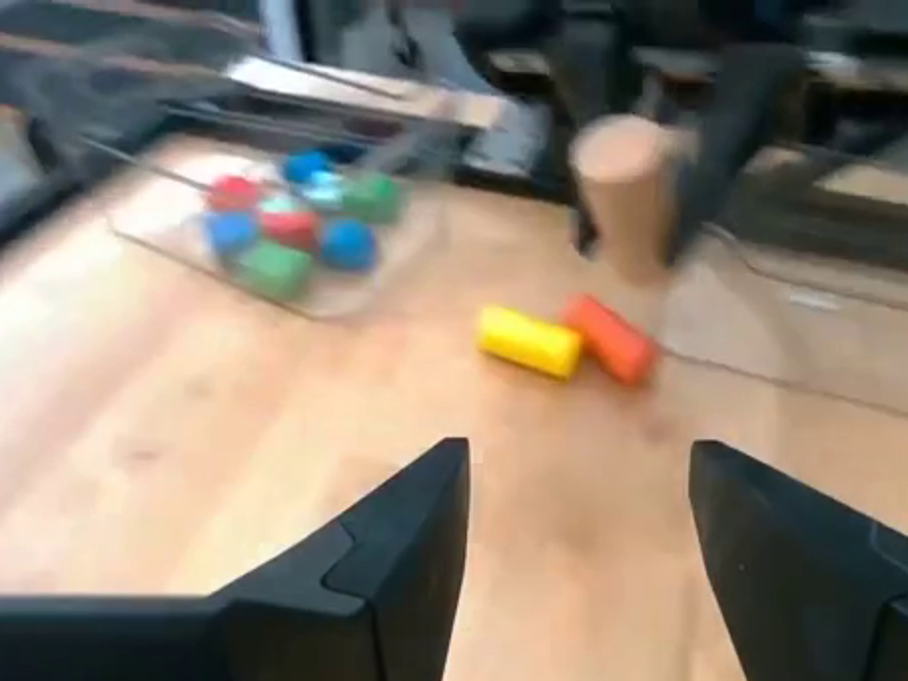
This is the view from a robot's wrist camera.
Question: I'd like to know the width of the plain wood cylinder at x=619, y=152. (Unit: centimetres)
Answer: 3.0 cm

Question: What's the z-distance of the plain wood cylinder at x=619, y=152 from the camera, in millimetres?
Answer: 215 mm

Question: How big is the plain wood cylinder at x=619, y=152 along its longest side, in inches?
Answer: 2.2 in

